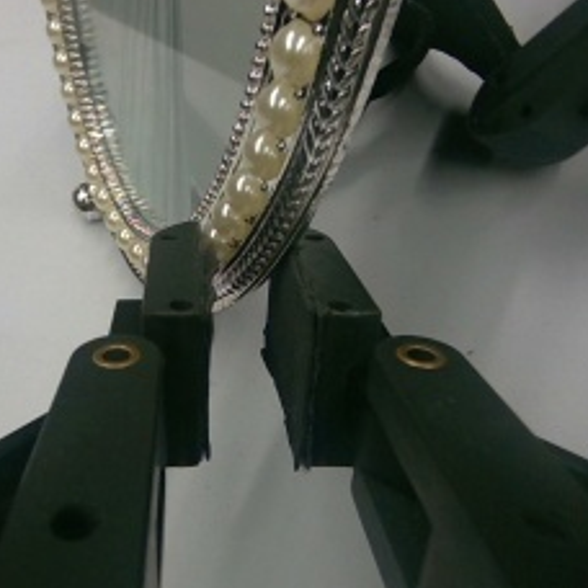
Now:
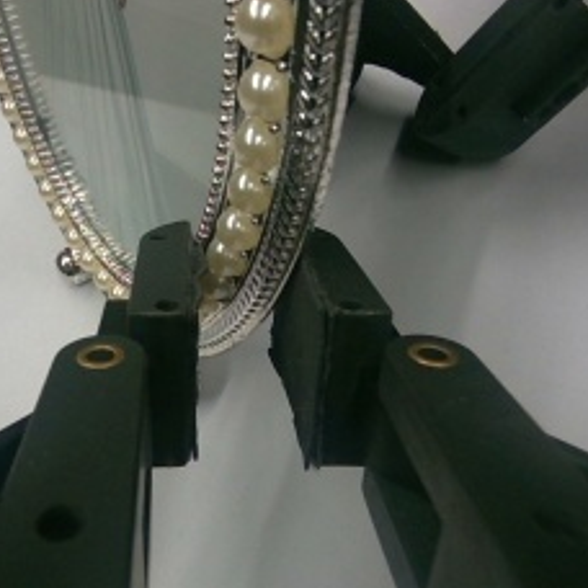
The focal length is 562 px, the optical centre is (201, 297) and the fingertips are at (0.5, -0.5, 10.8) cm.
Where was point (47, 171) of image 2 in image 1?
[80, 101]
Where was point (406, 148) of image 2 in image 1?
[451, 146]
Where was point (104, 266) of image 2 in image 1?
[116, 208]
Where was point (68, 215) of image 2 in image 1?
[92, 149]
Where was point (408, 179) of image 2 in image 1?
[450, 176]
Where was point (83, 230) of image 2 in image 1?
[104, 167]
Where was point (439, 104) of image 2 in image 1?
[497, 102]
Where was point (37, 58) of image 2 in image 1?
out of view
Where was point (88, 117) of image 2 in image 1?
[128, 52]
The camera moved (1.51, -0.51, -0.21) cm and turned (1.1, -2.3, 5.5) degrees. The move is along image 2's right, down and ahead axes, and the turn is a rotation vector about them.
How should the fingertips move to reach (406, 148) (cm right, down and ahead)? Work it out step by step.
Match in image 1: (451, 146)
Lens distortion: small
Corrected for the turn = (451, 146) rotated by (-1.1, 2.3, -5.5) degrees = (462, 130)
Shift in x = 462 − 406 = 56 px
Pixels from centre = 462 − 201 = 261 px
Depth = (focal length × move right − pixels from centre × move ahead) / shift = (562 × 1.51 − 261 × (-0.21)) / 56 = (848.62 − (-54.81)) / 56 = 903.43 / 56 = 16.1 cm
Right of the camera = (x − centre x) × depth / focal length = (406 − 201) × 16.1 / 562 = 5.9 cm
Down from the camera = (y − centre y) × depth / focal length = (148 − 297) × 16.1 / 562 = -4.3 cm
Offset = (right, down, depth) − fingertips = (5.9, -4.3, 16.1) − (0.5, -0.5, 10.8) = (5.4, -3.8, 5.3) cm
Between the fingers? no
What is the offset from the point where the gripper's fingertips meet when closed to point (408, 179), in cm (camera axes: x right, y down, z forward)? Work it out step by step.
Match in image 1: (450, 176)
Lens distortion: small
Corrected for the turn = (450, 176) rotated by (-1.1, 2.3, -5.5) degrees = (464, 160)
Shift in x = 464 − 408 = 56 px
Pixels from centre = 464 − 201 = 263 px
Depth = (focal length × move right − pixels from centre × move ahead) / shift = (562 × 1.51 − 263 × (-0.21)) / 56 = (848.62 − (-55.23)) / 56 = 903.85 / 56 = 16.1 cm
Right of the camera = (x − centre x) × depth / focal length = (408 − 201) × 16.1 / 562 = 5.9 cm
Down from the camera = (y − centre y) × depth / focal length = (179 − 297) × 16.1 / 562 = -3.4 cm
Offset = (right, down, depth) − fingertips = (5.9, -3.4, 16.1) − (0.5, -0.5, 10.8) = (5.4, -2.9, 5.3) cm
Between the fingers? no
